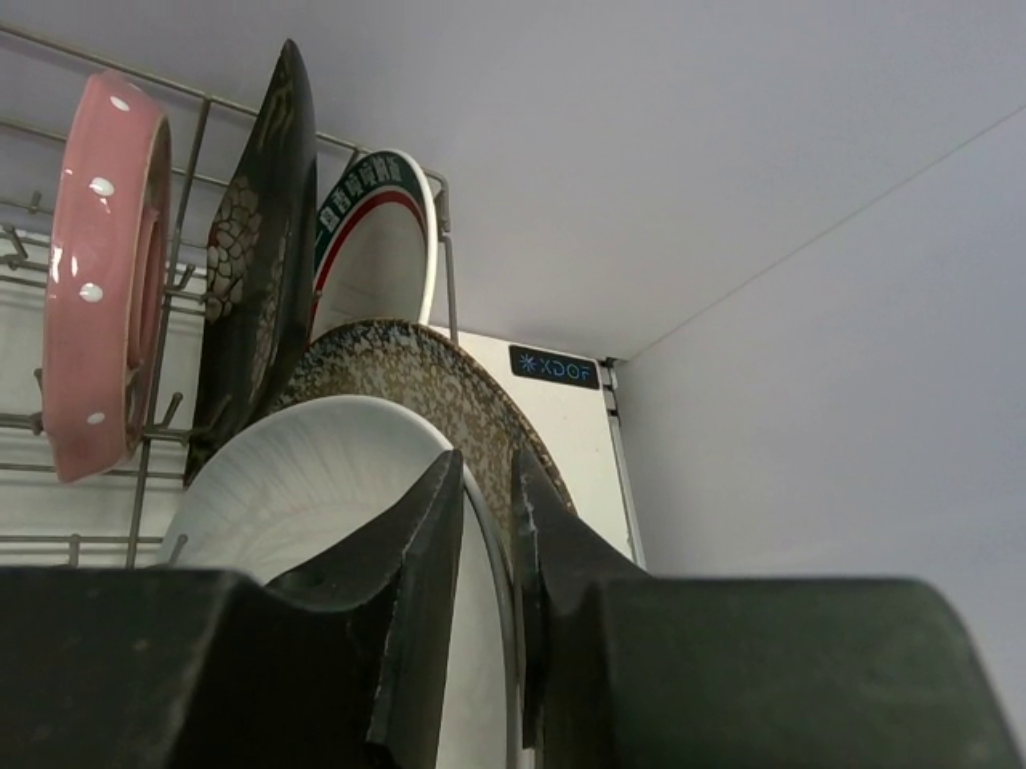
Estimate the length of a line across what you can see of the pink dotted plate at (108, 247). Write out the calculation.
Physical span ≈ 17.1 cm
Opposite edges: (86, 475), (125, 80)
Span in the image = √((125 − 86)² + (475 − 80)²) = 397 px
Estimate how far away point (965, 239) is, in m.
0.44
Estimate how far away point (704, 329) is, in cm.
62.5
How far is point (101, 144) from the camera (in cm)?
23.7
